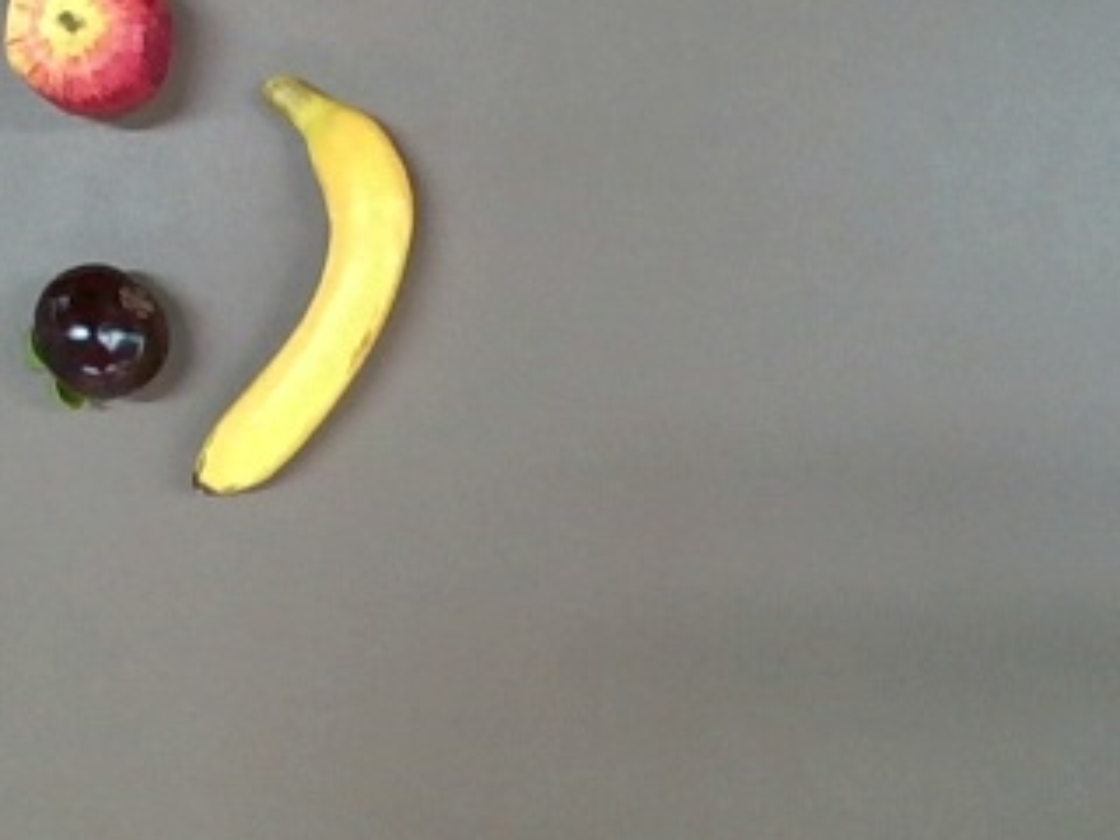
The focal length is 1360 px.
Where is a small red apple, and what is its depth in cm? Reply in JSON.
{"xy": [85, 29], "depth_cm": 55.7}
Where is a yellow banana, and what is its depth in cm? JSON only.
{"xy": [320, 306], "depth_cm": 60.0}
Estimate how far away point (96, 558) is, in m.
0.651
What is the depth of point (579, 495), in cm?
63.7
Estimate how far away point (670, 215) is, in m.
0.621
